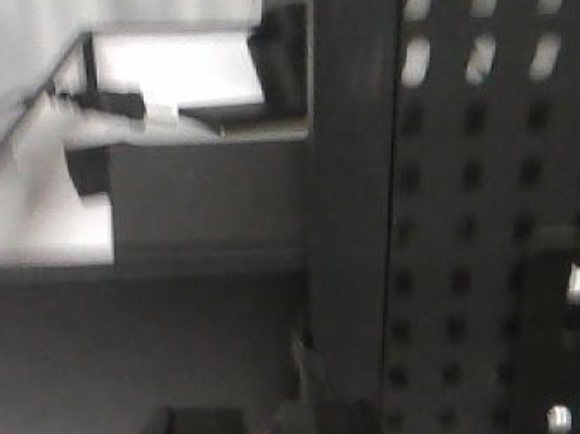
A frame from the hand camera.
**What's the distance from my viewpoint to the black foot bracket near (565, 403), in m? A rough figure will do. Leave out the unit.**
0.26

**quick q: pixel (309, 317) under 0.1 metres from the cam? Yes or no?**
No

